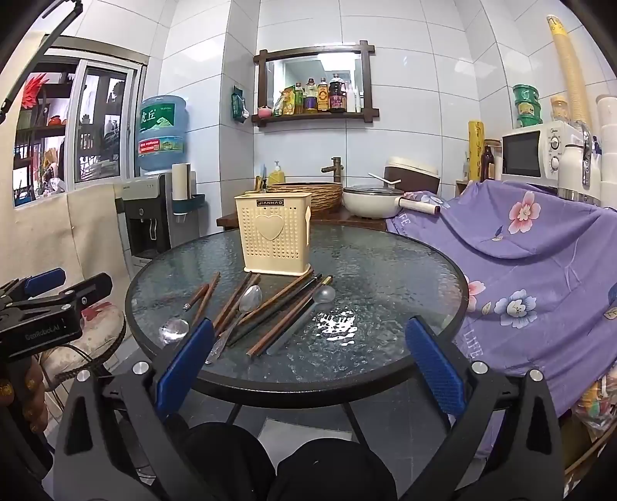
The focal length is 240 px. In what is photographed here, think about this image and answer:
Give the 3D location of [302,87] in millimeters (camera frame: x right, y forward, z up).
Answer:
(-38, 1198, 974)

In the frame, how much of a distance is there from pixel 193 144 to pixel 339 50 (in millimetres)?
1055

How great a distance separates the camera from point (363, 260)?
21.36 inches

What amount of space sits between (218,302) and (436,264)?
47.2 cm

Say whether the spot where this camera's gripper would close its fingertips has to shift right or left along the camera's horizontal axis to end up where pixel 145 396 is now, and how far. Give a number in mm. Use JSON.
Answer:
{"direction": "left", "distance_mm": 53}

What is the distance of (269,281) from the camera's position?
447 millimetres

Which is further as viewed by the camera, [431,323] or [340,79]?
[340,79]

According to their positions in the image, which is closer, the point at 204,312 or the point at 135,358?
the point at 204,312

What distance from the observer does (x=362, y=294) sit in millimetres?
392

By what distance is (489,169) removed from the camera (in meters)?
0.868

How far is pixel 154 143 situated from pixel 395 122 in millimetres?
1318

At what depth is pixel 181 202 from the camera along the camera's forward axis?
0.951m

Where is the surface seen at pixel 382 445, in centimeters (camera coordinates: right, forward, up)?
(27.7, 62.4, -73.4)

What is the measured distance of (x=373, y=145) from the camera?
1277 mm

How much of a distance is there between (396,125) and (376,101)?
0.639 feet

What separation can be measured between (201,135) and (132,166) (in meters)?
0.458

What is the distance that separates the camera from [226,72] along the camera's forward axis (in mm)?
969

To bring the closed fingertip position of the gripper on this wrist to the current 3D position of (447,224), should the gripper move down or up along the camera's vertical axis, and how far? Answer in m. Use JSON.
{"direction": "up", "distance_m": 0.128}

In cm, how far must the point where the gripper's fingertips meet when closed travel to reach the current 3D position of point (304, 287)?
29.2

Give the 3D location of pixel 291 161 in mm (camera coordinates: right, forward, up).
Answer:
(-107, 1408, 544)

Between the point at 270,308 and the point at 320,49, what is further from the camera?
the point at 320,49

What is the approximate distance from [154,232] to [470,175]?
1.688 meters

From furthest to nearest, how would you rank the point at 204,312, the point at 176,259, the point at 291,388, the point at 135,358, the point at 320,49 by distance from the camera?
the point at 320,49 → the point at 135,358 → the point at 176,259 → the point at 204,312 → the point at 291,388

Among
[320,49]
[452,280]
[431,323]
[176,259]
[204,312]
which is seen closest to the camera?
[431,323]

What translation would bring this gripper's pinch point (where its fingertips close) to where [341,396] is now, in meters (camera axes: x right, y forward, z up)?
(0.032, 0.073, -0.111)

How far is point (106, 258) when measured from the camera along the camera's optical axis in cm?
88.2

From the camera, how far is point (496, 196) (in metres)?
0.751
